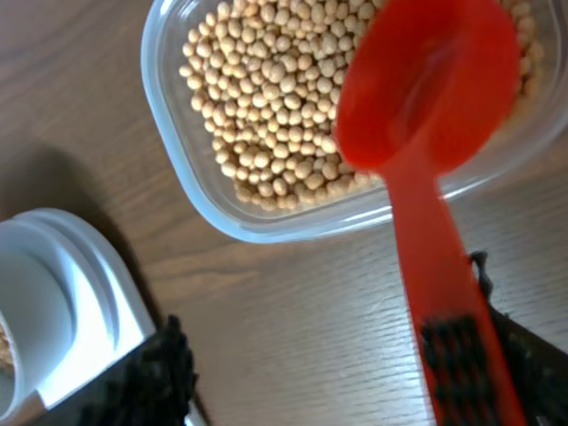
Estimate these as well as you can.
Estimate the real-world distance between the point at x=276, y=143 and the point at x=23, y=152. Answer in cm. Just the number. 26.1
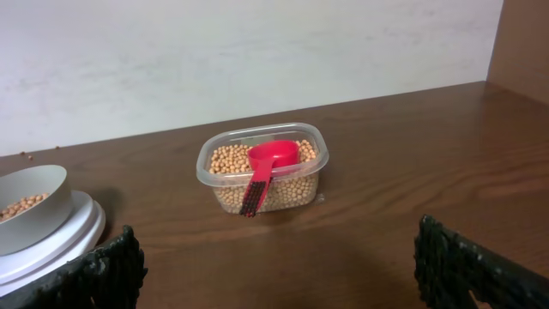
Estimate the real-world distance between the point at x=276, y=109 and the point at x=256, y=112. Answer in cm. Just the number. 4.6
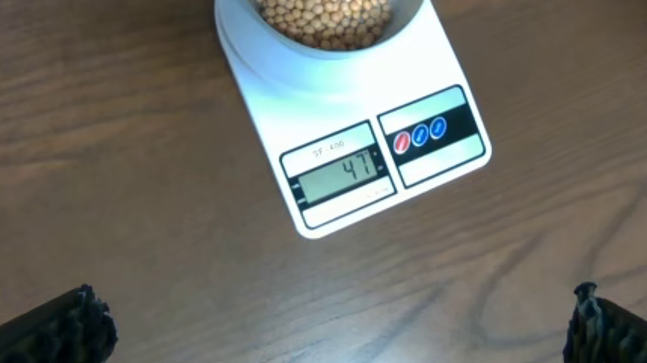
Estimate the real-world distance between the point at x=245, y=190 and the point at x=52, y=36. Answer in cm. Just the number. 17.1
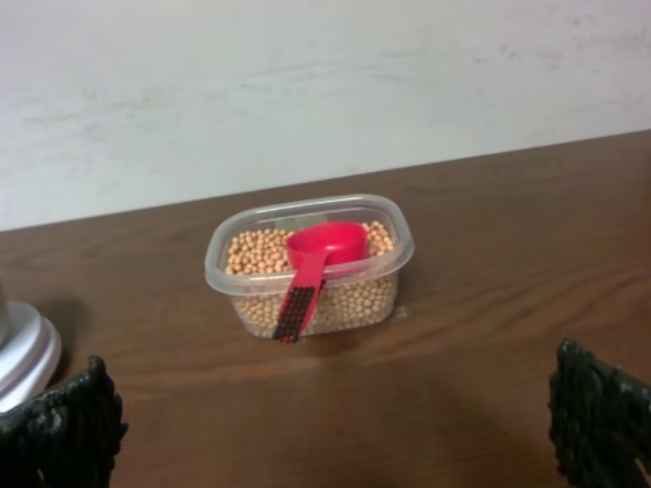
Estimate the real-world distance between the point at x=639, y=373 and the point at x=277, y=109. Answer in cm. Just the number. 46.8
